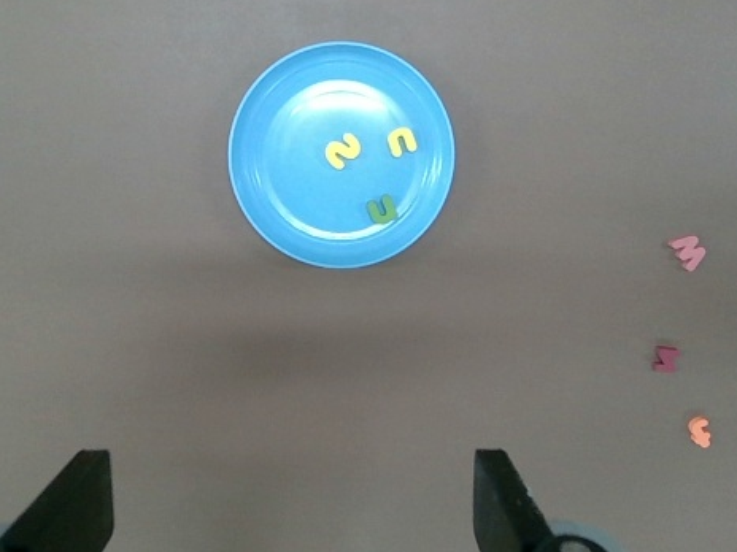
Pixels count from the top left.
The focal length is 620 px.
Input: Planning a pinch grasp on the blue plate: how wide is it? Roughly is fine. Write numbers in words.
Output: Twenty centimetres
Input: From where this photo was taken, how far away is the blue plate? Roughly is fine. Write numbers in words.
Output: Fifty-five centimetres
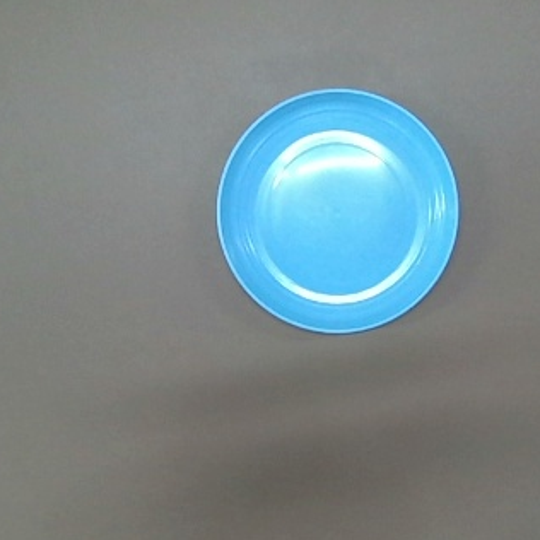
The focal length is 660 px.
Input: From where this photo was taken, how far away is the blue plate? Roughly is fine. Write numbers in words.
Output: Fifty-six centimetres
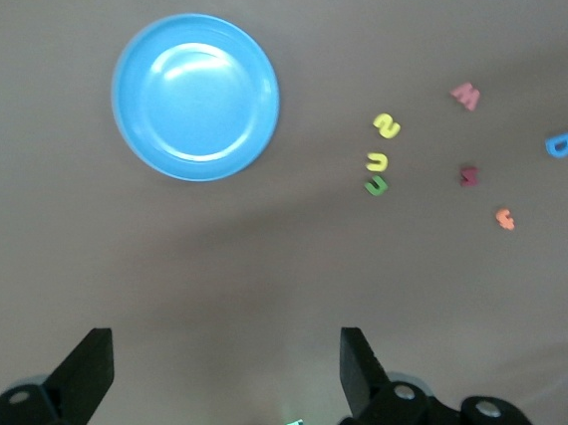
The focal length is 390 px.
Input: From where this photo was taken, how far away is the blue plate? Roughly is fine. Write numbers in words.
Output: Forty-eight centimetres
